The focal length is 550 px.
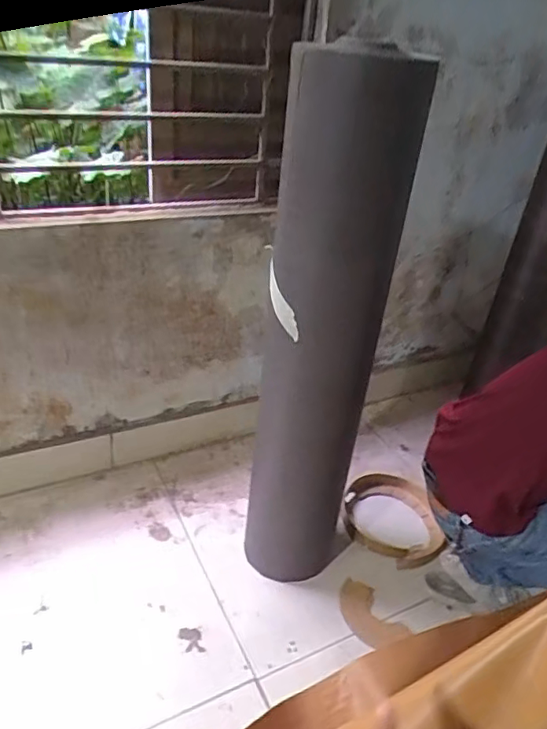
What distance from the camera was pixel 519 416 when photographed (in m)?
1.308

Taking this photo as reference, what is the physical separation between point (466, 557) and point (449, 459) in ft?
0.819

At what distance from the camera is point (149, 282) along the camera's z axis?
1610 millimetres

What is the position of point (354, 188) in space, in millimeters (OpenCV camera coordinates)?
(146, -315, 993)

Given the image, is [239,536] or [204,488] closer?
[239,536]

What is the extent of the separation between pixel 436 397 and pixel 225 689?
163.9 centimetres

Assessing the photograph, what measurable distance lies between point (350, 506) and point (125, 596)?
76.7cm

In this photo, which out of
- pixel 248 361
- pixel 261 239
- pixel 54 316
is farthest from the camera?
pixel 248 361

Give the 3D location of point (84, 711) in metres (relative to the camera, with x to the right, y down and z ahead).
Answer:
(-0.410, 0.752, 1.202)

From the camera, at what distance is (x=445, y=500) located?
1.331m

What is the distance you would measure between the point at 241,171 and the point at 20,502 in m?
1.188

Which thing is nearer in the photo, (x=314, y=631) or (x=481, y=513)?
(x=481, y=513)

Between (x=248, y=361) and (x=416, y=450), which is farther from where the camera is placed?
(x=416, y=450)

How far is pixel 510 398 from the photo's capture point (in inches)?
52.75

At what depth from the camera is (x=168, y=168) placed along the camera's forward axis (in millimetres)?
1512

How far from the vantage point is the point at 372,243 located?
3.697ft

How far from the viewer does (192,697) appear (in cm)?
124.6

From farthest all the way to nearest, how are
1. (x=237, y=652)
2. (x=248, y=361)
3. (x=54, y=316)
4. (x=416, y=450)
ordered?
(x=416, y=450), (x=248, y=361), (x=54, y=316), (x=237, y=652)

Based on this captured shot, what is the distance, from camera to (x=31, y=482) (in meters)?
1.685

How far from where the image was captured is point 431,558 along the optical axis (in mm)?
1635

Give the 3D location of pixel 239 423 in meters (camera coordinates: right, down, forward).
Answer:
(-0.124, 0.213, 2.017)

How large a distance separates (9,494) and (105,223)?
0.859 m

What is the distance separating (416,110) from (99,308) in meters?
0.998
